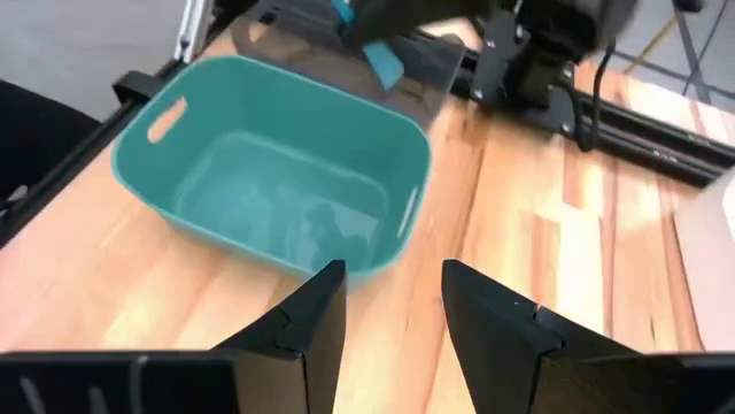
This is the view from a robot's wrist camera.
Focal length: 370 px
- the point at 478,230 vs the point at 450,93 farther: the point at 450,93
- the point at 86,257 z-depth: 280 millimetres
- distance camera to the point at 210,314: 274 millimetres
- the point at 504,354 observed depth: 71 millimetres
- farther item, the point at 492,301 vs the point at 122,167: the point at 122,167
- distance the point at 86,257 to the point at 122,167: 87 millimetres
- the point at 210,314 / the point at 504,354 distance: 252 millimetres
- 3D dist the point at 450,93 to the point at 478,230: 188 millimetres
